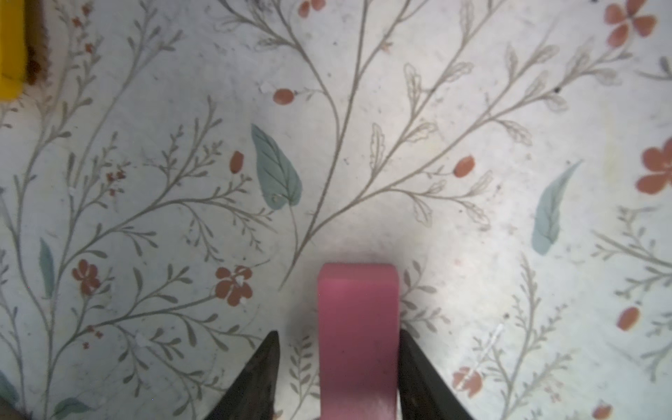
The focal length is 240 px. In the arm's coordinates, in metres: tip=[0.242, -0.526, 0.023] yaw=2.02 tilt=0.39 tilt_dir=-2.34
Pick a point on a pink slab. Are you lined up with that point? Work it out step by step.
Pink slab: at (358, 338)
Where the gripper would land: (334, 346)
Error right in the picture ≈ 0.009 m
Error up in the picture ≈ 0.010 m
Picture right, in the arm's axes = (cos(yaw), sin(yaw)) = (cos(2.02), sin(2.02)) = (-0.434, 0.901)
Picture up, in the arm's axes = (-sin(yaw), cos(yaw)) = (-0.901, -0.434)
Move = error right × picture right + error up × picture up = 0.009 × (-0.434, 0.901) + 0.010 × (-0.901, -0.434) = (-0.013, 0.004) m
Goal = tip + move = (0.242, -0.526) + (-0.013, 0.004) = (0.229, -0.522) m
Distance to move = √((-0.013)² + 0.004²) = 0.014 m
Lined up (within 0.02 m)? 0.014 < 0.02, so yes
